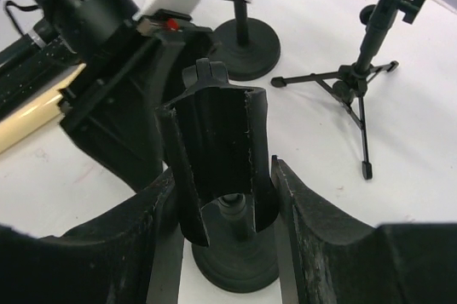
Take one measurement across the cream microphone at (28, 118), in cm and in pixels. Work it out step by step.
Physical span ≈ 3.5 cm
Opposite edges: (21, 107), (37, 130)
Span in pixels = √((37 - 21)² + (130 - 107)²) = 28 px
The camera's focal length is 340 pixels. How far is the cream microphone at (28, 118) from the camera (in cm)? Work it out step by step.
Depth = focal length × physical span / span in pixels = 340 × 3.5 / 28 = 42.5 cm
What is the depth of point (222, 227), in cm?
37.7
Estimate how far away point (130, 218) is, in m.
0.084
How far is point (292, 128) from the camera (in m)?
0.449
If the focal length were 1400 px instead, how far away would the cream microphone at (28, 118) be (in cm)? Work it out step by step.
Depth = focal length × physical span / span in pixels = 1400 × 3.5 / 28 = 175.0 cm
